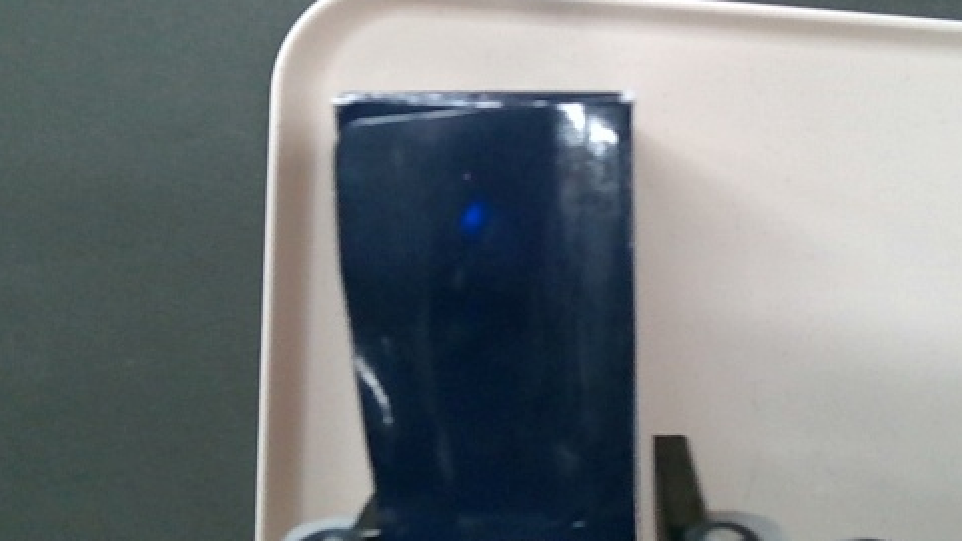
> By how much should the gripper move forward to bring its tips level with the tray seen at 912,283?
I'd say 7.1 cm.
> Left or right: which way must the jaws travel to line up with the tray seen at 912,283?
Right, judging by the image.
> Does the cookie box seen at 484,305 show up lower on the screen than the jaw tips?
No.
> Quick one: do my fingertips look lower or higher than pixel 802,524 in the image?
The fingertips are higher in the image.
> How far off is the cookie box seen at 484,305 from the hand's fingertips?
Estimated at 6.8 cm.
